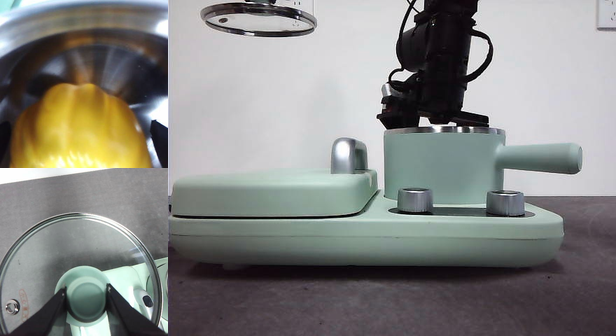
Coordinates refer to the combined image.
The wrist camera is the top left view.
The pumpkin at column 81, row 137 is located 1.1 inches from the end effector's fingertips.
